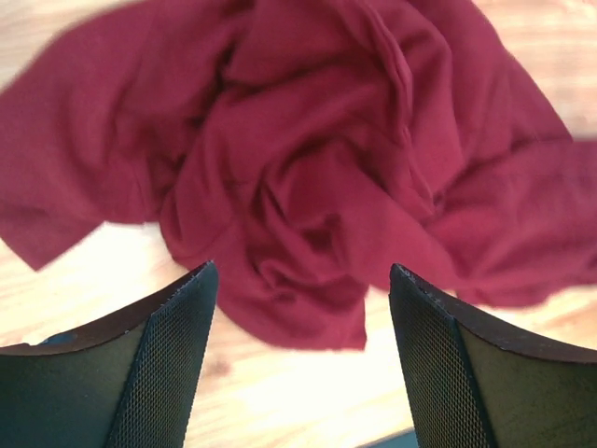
Operator: The maroon cloth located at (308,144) — depth?
A: 32.8 centimetres
B: 19.7 centimetres
Robot: B
